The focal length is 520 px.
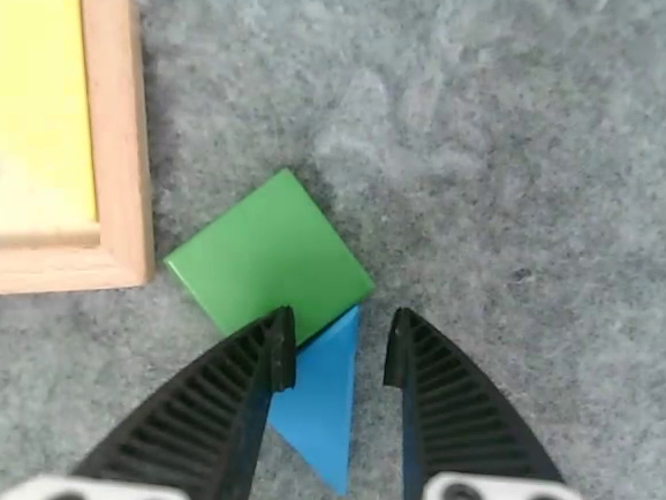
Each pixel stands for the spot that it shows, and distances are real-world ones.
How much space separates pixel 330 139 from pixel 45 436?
0.332 ft

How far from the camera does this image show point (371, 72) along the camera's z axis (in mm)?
125

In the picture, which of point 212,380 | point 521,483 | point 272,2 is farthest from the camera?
point 272,2

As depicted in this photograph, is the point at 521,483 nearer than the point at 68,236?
Yes

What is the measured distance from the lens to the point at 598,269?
0.446ft

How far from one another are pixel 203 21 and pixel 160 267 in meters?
0.059

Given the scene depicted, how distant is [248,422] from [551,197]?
0.302ft

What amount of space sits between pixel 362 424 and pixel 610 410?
0.220ft

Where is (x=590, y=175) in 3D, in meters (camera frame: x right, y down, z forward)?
(0.066, -0.019, 0.133)

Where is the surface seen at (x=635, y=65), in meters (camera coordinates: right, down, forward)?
(0.076, -0.046, 0.131)

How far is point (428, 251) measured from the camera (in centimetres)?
13.2

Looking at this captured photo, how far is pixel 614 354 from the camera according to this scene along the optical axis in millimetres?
139

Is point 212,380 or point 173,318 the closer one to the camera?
point 212,380

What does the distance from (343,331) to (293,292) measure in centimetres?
1.5

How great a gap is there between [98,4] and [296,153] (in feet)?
0.173

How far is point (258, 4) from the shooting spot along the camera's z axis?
122 millimetres

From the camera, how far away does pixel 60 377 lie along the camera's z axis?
12.7cm

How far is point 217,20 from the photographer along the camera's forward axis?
0.122m

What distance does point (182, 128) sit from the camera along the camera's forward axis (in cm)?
12.4

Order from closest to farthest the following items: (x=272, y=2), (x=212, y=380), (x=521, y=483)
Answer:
1. (x=521, y=483)
2. (x=212, y=380)
3. (x=272, y=2)

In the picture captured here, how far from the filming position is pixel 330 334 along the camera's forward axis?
0.406 feet

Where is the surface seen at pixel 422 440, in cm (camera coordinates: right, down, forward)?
(1.5, 3.1, 8.6)
